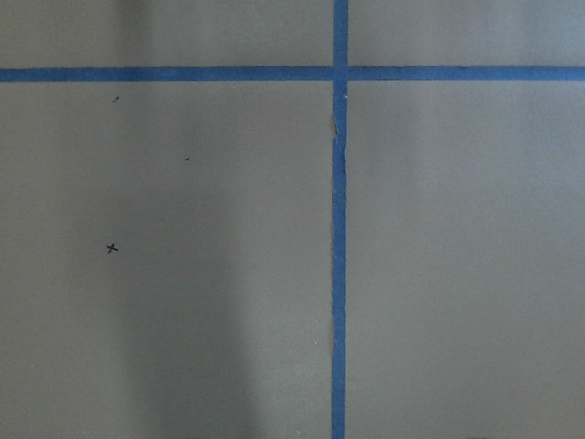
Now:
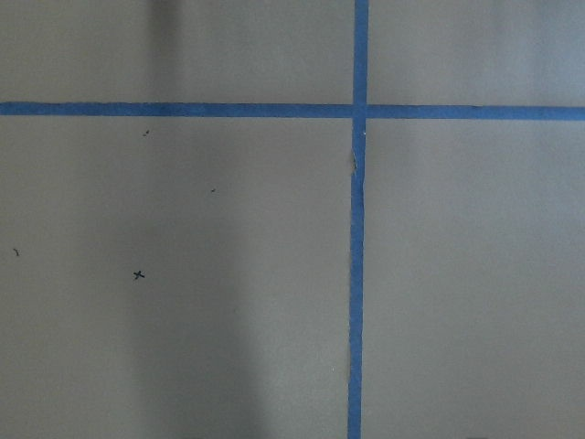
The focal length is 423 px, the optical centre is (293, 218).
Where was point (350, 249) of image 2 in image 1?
[332, 218]
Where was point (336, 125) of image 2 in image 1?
[316, 88]
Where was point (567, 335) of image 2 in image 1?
[557, 304]
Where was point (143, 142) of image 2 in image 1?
[114, 108]
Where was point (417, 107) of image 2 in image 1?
[400, 68]
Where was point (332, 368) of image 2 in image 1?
[315, 341]
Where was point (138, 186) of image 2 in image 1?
[109, 155]
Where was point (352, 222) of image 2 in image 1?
[334, 190]
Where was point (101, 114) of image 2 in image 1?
[69, 80]
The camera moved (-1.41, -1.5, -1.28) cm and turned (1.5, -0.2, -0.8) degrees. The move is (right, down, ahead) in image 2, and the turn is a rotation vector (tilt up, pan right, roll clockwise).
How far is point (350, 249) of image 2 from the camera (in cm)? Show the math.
In image 1: (332, 218)
Lens distortion: small
Without the rotation = (332, 218) rotated by (-1.5, 0.2, 0.8) degrees = (333, 230)
Parallax in y = 230 - 249 = -19 px
Pixels from centre = 230 - 218 = 12 px
Depth = (focal length · move down - pixels from centre · move ahead) / parallax = (423 · (-1.5) - 12 · (-1.28)) / (-19) = (-634.5 - (-15.36)) / (-19) = -619.14 / (-19) = 32.6 cm
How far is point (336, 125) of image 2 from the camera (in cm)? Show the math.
In image 1: (316, 88)
Lens distortion: small
Without the rotation = (316, 88) rotated by (-1.5, 0.2, 0.8) degrees = (319, 100)
Parallax in y = 100 - 125 = -25 px
Pixels from centre = 100 - 218 = -118 px
Depth = (focal length · move down - pixels from centre · move ahead) / parallax = (423 · (-1.5) - (-118) · (-1.28)) / (-25) = (-634.5 - 151.04) / (-25) = -785.54 / (-25) = 31.4 cm
